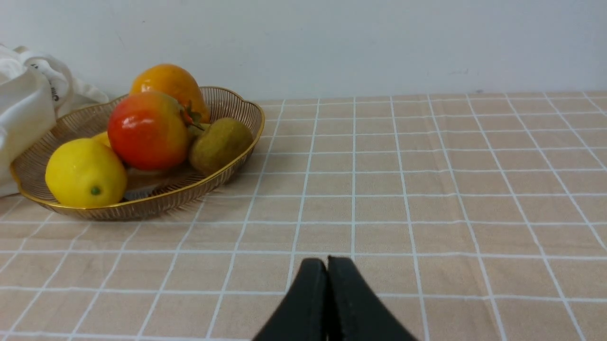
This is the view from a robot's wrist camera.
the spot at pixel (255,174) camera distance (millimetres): 443
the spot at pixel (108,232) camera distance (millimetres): 380
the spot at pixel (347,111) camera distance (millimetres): 549
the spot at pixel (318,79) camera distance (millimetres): 578
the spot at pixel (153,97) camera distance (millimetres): 397
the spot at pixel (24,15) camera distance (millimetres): 563
